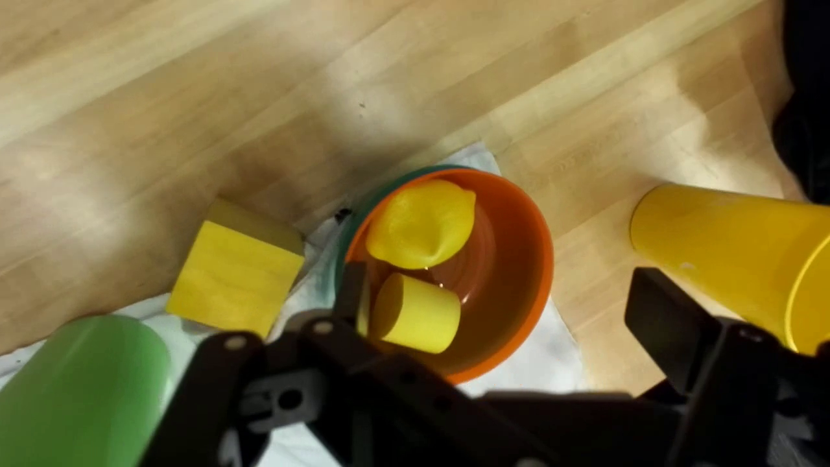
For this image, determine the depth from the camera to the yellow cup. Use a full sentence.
Relative to the camera, the yellow cup sits at a depth of 28.7 cm.
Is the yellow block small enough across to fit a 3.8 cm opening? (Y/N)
N
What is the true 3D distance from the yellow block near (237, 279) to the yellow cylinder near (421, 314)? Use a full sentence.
The Euclidean distance from the yellow block to the yellow cylinder measures 9.7 cm.
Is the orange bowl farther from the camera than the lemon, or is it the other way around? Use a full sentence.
Of the orange bowl and the lemon, the one with the larger depth is the orange bowl.
